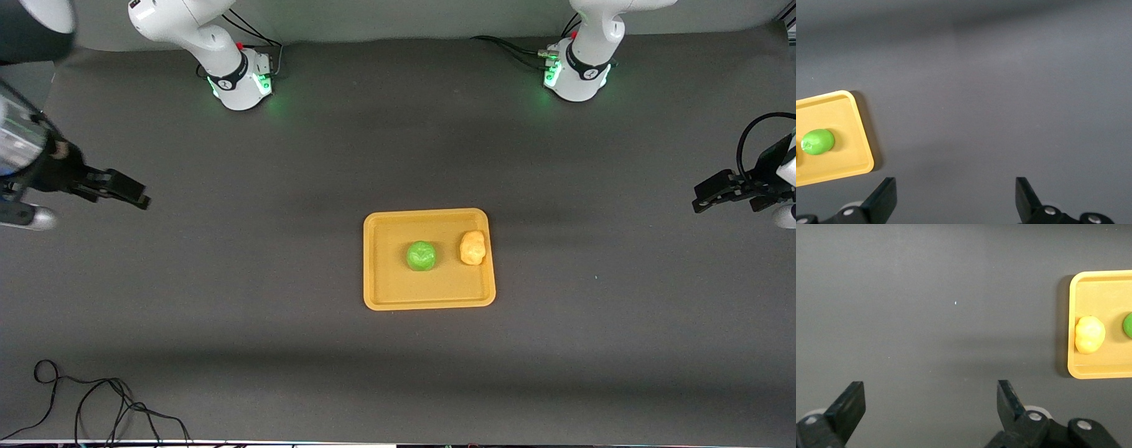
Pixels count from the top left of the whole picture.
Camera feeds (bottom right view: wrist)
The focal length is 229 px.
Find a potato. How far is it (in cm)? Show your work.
Position in the image: (1089, 334)
Opposite edges: (1090, 316), (1090, 353)
Apparent span = 353 - 316 = 37 px
Real span ≈ 8.9 cm
Depth = focal length * real span / apparent span = 229 * 8.9 / 37 = 55.1 cm
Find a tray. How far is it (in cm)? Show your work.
Position in the image: (1103, 369)
Opposite edges: (1099, 271), (1099, 378)
Apparent span = 378 - 271 = 107 px
Real span ≈ 26.7 cm
Depth = focal length * real span / apparent span = 229 * 26.7 / 107 = 57.1 cm
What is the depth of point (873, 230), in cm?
54.6
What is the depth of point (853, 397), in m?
0.133
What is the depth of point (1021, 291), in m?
0.564
